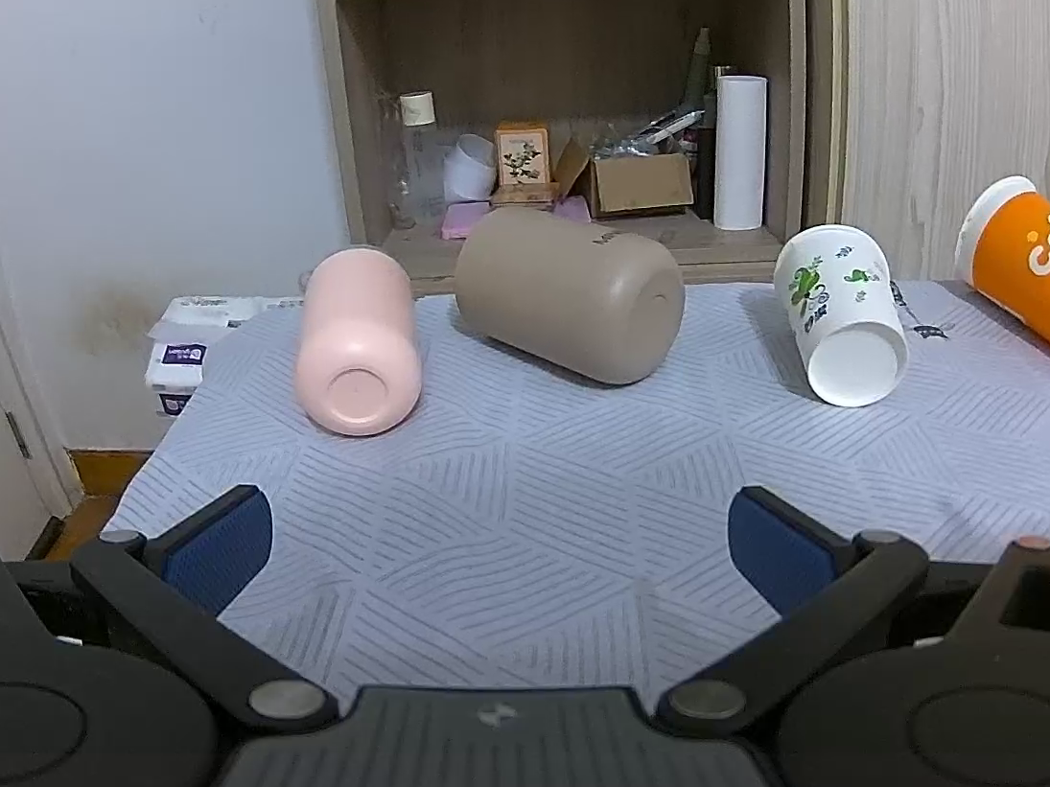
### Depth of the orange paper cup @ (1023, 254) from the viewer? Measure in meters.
0.355 meters.

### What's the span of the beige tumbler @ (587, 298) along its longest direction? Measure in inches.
4.8 inches.

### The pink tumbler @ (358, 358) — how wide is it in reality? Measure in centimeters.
5.3 centimeters.

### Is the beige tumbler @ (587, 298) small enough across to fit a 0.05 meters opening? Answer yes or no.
No.

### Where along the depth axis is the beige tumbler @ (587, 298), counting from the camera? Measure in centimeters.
33.3 centimeters.

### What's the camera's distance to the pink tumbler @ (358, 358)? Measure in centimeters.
31.4 centimeters.

